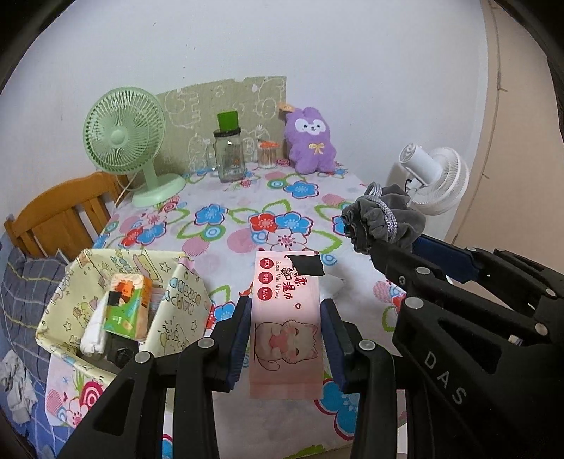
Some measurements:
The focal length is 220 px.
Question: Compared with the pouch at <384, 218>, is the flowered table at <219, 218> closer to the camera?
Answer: No

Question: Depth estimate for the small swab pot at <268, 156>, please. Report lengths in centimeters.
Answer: 60.1

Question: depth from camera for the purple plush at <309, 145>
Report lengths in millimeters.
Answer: 553

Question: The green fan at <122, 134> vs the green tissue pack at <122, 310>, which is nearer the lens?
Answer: green tissue pack

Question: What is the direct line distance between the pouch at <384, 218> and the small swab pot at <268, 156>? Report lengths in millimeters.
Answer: 545

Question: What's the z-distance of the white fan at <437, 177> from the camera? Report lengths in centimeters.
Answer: 61.4

